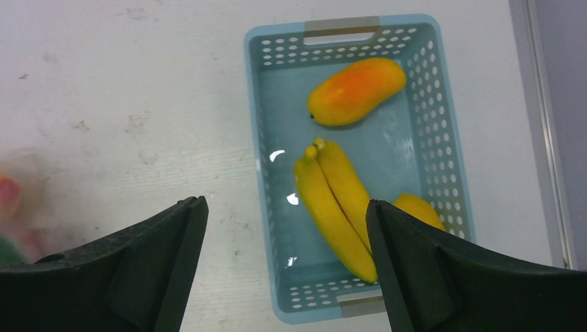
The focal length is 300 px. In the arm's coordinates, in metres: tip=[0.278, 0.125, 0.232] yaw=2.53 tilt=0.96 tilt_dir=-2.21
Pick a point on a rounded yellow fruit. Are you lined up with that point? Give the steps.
Rounded yellow fruit: pixel (408, 202)
Spot straight below the gripper: (281, 196)
Gap right in the picture ≈ 0.145 m
Gap up in the picture ≈ -0.007 m
Picture right, in the arm's axes = (cos(yaw), sin(yaw)) = (cos(2.53), sin(2.53)) = (-0.819, 0.574)
Picture up, in the arm's axes = (-sin(yaw), cos(yaw)) = (-0.574, -0.819)
Move = gap right × picture right + gap up × picture up = 0.145 × (-0.819, 0.574) + (-0.007) × (-0.574, -0.819) = (-0.115, 0.089) m
Target = tip + move = (0.278, 0.125) + (-0.115, 0.089) = (0.163, 0.214) m
Distance to move = √((-0.115)² + 0.089²) = 0.145 m
Lined up (within 0.02 m)? 0.145 ≥ 0.02, so no
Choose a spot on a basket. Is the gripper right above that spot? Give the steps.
Basket: pixel (400, 145)
Spot straight below the gripper: (281, 196)
Gap right in the picture ≈ 0.154 m
Gap up in the picture ≈ 0.065 m
Picture right, in the arm's axes = (cos(yaw), sin(yaw)) = (cos(2.53), sin(2.53)) = (-0.819, 0.574)
Picture up, in the arm's axes = (-sin(yaw), cos(yaw)) = (-0.574, -0.819)
Move = gap right × picture right + gap up × picture up = 0.154 × (-0.819, 0.574) + 0.065 × (-0.574, -0.819) = (-0.163, 0.035) m
Target = tip + move = (0.278, 0.125) + (-0.163, 0.035) = (0.115, 0.160) m
Distance to move = √((-0.163)² + 0.035²) = 0.167 m
Lined up (within 0.02 m)? 0.167 ≥ 0.02, so no
